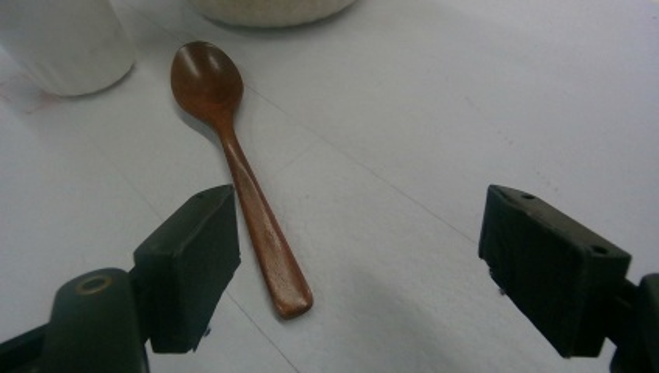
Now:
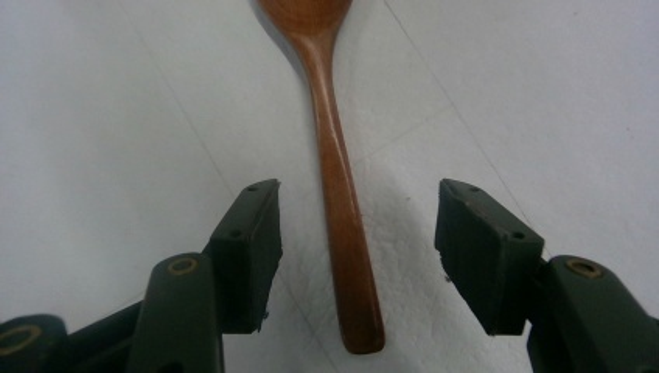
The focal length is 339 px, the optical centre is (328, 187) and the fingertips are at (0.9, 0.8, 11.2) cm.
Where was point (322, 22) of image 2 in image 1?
[223, 107]
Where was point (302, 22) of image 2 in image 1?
[210, 109]
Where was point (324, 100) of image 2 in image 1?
[232, 149]
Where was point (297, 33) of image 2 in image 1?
[207, 114]
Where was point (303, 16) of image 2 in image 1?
[211, 106]
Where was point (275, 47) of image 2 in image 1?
[195, 132]
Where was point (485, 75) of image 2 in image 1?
[338, 119]
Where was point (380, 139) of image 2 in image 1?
[277, 166]
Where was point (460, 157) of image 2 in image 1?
[337, 165]
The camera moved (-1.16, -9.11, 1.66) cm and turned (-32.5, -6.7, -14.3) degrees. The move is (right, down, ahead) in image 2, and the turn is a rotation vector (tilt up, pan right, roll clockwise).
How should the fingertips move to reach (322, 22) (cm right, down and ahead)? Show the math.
In image 1: (223, 107)
Lens distortion: small
Without the rotation = (223, 107) rotated by (32.5, 6.7, 14.3) degrees = (294, -184)
Parallax in y = -184 − 22 = -206 px
Pixels from centre = -184 − 187 = -371 px
Depth = (focal length × move down − pixels from centre × move ahead) / parallax = (339 × (-9.11) − (-371) × 1.66) / (-206) = (-3088.29 − (-615.86)) / (-206) = -2472.43 / (-206) = 12.0 cm
Right of the camera = (x − centre x) × depth / focal length = (322 − 328) × 12.0 / 339 = -0.2 cm
Down from the camera = (y − centre y) × depth / focal length = (22 − 187) × 12.0 / 339 = -5.8 cm
Offset = (right, down, depth) − fingertips = (-0.2, -5.8, 12.0) − (0.9, 0.8, 11.2) = (-1.1, -6.6, 0.8) cm
Between the fingers? no
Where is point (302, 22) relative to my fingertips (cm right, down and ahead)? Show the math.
In image 1: (210, 109)
Lens distortion: small
Without the rotation = (210, 109) rotated by (32.5, 6.7, 14.3) degrees = (276, -184)
Parallax in y = -184 − 22 = -206 px
Pixels from centre = -184 − 187 = -371 px
Depth = (focal length × move down − pixels from centre × move ahead) / parallax = (339 × (-9.11) − (-371) × 1.66) / (-206) = (-3088.29 − (-615.86)) / (-206) = -2472.43 / (-206) = 12.0 cm
Right of the camera = (x − centre x) × depth / focal length = (302 − 328) × 12.0 / 339 = -0.9 cm
Down from the camera = (y − centre y) × depth / focal length = (22 − 187) × 12.0 / 339 = -5.8 cm
Offset = (right, down, depth) − fingertips = (-0.9, -5.8, 12.0) − (0.9, 0.8, 11.2) = (-1.8, -6.6, 0.8) cm
Between the fingers? no
